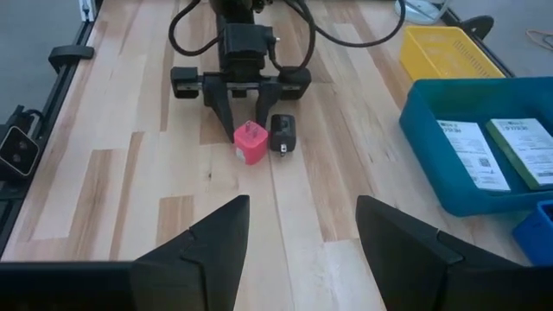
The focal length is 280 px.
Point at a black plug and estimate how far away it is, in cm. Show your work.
Location: (282, 121)
Edges: (282, 115), (282, 155)
Apparent span = 155 - 115 = 40 px
Physical span ≈ 5.3 cm
Depth = focal length * physical span / apparent span = 280 * 5.3 / 40 = 37.1 cm
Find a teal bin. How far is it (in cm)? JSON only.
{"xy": [477, 100], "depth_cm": 43.4}
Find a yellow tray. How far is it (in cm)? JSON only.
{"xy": [441, 55], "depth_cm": 52.9}
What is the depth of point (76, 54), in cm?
43.6
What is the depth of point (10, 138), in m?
0.290
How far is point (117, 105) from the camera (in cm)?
39.4
